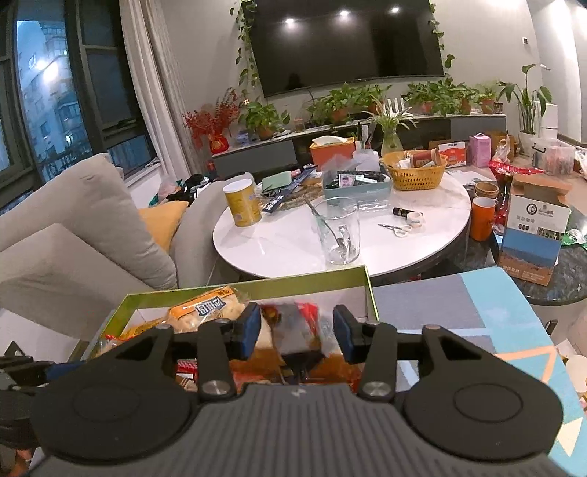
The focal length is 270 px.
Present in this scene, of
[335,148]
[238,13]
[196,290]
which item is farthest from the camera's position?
[238,13]

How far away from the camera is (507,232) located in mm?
438

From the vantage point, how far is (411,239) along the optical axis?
1.780 feet

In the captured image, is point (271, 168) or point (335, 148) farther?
point (271, 168)

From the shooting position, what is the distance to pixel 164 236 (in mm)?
841

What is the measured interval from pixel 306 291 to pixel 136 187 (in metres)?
1.826

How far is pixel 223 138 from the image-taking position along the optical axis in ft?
6.968

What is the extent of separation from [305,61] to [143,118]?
1.362 m

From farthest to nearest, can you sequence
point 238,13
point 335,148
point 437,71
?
1. point 437,71
2. point 238,13
3. point 335,148

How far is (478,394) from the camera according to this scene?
45 mm

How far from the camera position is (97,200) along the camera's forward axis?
0.371 meters

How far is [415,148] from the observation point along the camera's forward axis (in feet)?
6.642

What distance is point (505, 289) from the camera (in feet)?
0.796

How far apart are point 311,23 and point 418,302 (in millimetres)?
2304

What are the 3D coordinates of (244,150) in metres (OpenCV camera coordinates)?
(-0.425, -0.744, 2.077)

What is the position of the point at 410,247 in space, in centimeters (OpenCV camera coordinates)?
(22.7, 0.8, 52.0)

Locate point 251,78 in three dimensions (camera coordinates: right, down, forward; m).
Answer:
(-0.387, -1.377, 1.956)

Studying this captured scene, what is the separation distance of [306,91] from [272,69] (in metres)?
0.341

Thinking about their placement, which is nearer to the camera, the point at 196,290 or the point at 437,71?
the point at 196,290

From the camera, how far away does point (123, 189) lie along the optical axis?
0.428m

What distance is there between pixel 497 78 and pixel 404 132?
1285 mm

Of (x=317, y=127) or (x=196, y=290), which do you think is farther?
(x=317, y=127)

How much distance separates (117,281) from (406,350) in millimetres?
508
